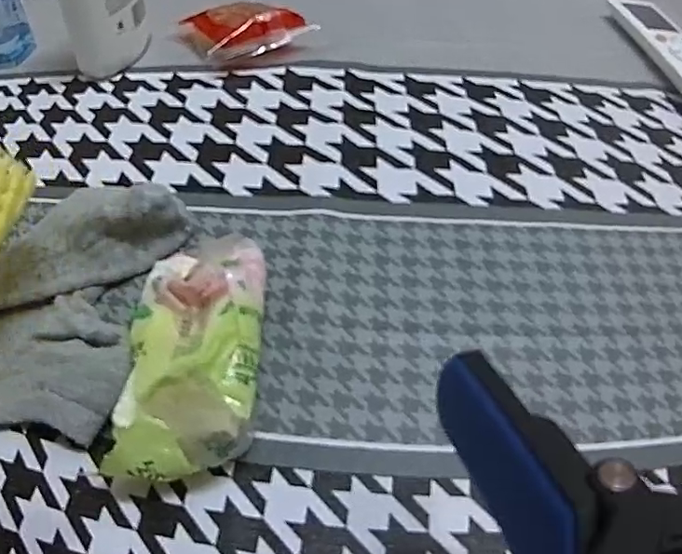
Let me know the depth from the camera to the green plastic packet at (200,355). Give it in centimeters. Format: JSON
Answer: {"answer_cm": 15.5}
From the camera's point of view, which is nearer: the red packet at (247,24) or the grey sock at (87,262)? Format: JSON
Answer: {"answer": "grey sock"}
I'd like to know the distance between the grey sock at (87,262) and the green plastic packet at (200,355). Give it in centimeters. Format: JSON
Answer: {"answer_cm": 8.9}
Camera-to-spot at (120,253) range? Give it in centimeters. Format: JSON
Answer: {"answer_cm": 21.8}
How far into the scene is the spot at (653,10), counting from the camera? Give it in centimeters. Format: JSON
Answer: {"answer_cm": 37.2}
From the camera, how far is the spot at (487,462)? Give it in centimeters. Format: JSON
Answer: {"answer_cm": 9.8}
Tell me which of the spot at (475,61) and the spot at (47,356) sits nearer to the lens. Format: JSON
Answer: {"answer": "spot at (47,356)"}
